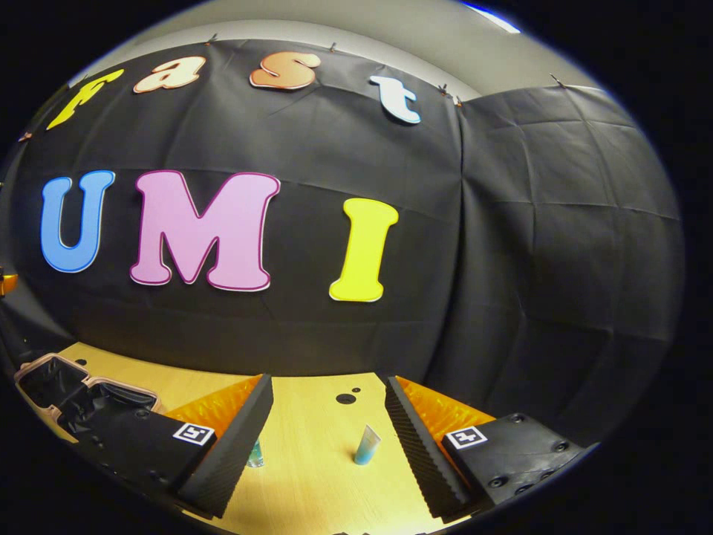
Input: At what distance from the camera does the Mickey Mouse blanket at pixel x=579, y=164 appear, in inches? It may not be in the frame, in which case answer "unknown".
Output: unknown
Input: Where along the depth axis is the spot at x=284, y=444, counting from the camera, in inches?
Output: 13.6
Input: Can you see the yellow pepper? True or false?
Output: False.
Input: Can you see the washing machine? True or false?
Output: False.
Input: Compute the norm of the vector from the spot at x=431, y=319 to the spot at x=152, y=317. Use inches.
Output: 34.8
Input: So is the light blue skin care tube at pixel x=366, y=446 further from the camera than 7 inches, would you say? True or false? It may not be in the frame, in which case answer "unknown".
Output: True.
